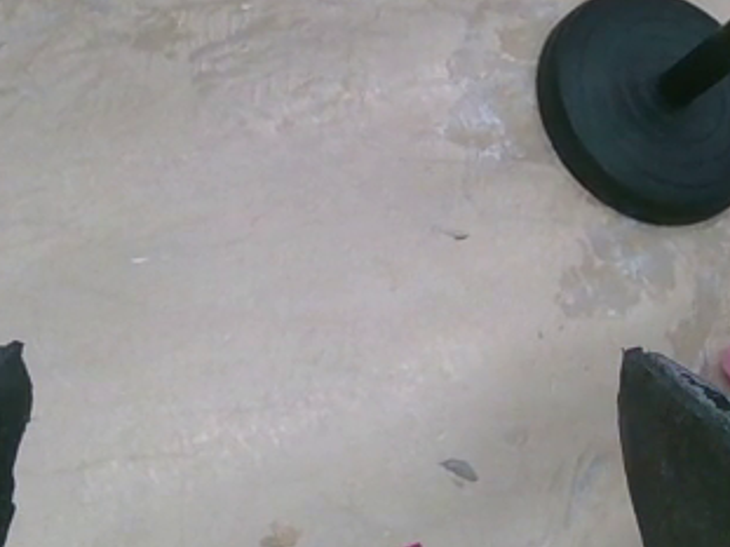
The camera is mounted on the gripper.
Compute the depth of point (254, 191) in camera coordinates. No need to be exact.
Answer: Approximately 38 centimetres.
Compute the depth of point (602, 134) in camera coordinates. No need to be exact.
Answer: Approximately 42 centimetres.
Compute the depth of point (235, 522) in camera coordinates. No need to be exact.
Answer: Approximately 35 centimetres.
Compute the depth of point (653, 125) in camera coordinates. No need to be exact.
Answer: Approximately 42 centimetres.
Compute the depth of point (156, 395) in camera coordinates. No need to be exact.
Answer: Approximately 35 centimetres.
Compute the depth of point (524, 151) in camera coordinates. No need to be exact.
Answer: Approximately 42 centimetres.
